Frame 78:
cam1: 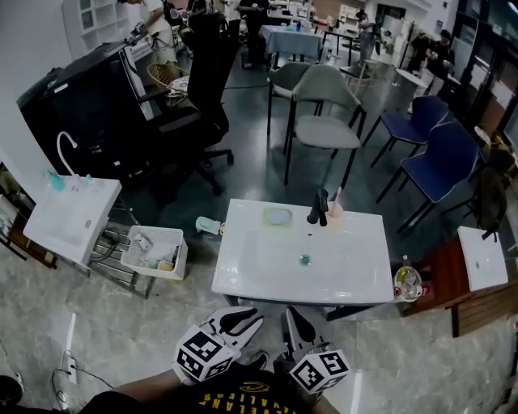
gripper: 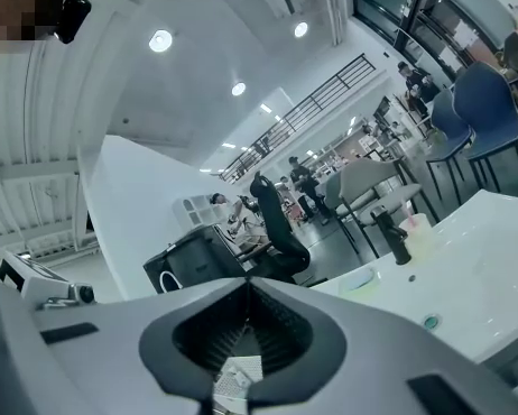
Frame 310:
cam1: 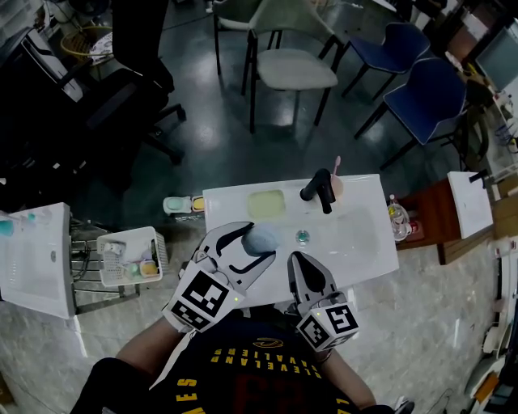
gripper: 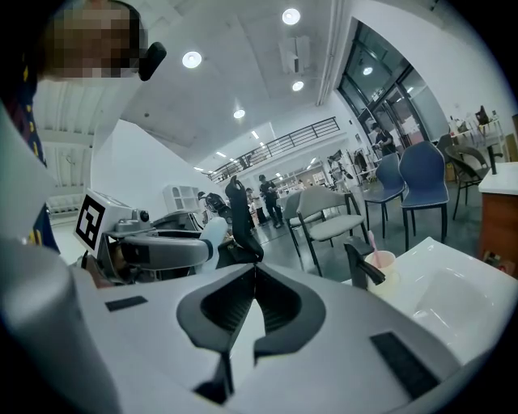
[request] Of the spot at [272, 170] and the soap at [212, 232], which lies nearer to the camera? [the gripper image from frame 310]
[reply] the soap at [212, 232]
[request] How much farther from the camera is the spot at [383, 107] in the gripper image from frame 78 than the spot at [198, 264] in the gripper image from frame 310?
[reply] 15.7 ft
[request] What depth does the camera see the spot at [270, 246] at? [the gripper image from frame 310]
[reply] 7.4 ft
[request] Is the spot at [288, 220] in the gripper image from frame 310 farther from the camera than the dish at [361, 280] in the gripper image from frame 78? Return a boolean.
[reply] true
